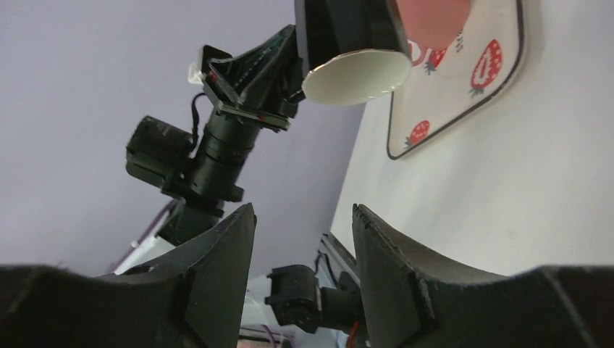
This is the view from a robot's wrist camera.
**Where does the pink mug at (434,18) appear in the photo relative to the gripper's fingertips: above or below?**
above

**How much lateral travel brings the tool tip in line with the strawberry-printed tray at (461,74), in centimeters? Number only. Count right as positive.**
+20.7

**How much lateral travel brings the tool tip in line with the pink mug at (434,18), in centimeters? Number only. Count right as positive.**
+18.6

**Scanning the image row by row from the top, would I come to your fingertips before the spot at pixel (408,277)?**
yes

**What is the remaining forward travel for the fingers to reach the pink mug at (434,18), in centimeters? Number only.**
37.5

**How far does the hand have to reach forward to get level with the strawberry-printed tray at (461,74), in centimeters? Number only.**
28.0

